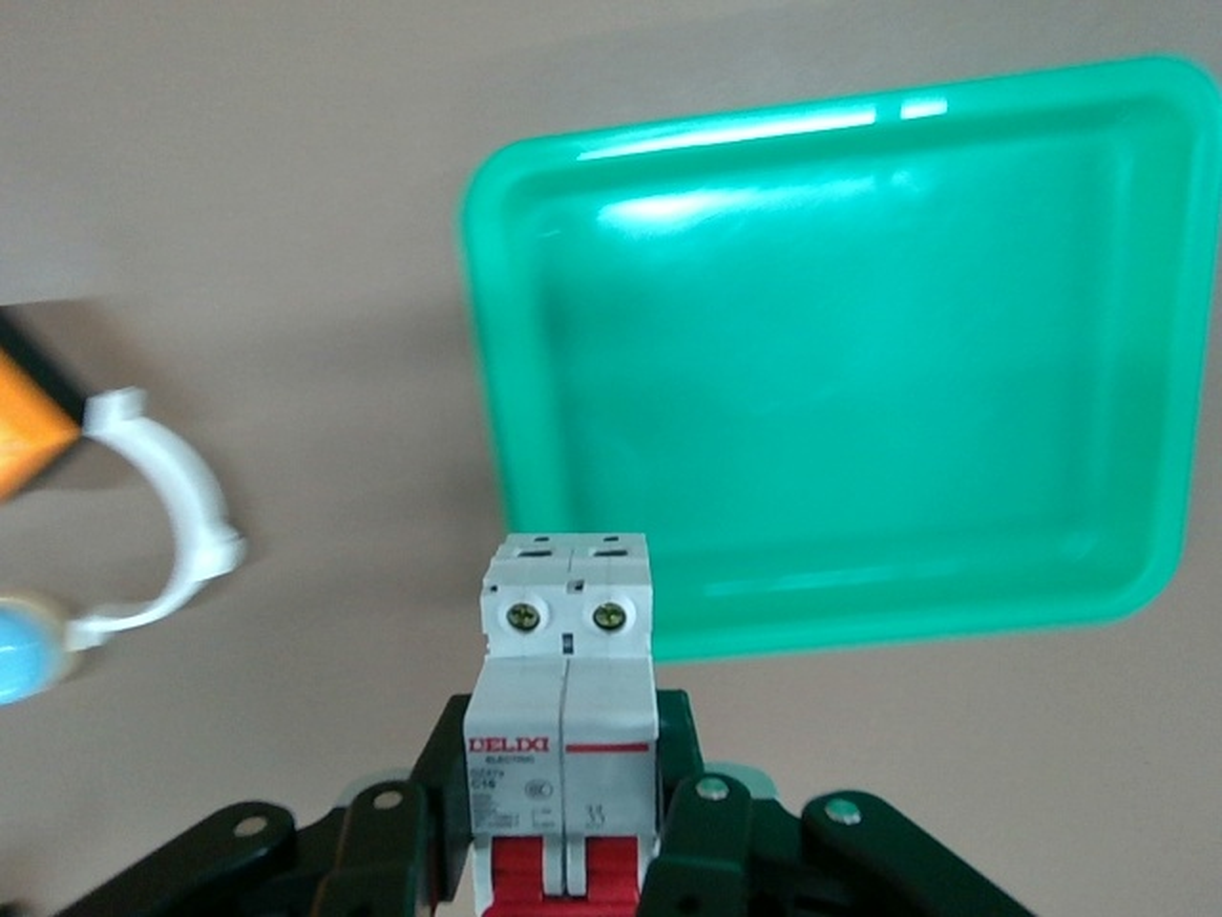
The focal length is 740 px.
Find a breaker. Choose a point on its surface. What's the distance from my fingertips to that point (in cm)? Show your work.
Where the fingertips would meet: at (566, 730), depth: about 16.4 cm
Breaker: at (562, 715), depth: about 13.9 cm
Forward = object depth - fingertip depth = 13.9 - 16.4 = -2.5 cm
Right of the fingertips: about 0.1 cm
Down from the fingertips: about -1.2 cm
Straight-line distance = sqrt(forward^2 + right^2 + down^2) = sqrt((-2.5)^2 + 0.1^2 + (-1.2)^2) = 2.8 cm
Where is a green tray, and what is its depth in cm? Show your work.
Location: (867, 348)
Edge pixels: (832, 101), (903, 639)
Size in the image = sqrt((903 - 832)^2 + (639 - 101)^2) = 543 px
Real size: about 26.5 cm
Distance = focal length * real size / size in the image = 740 * 26.5 / 543 = 36.1 cm
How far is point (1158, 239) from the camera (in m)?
0.337
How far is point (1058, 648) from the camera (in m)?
0.419
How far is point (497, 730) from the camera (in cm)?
13.6
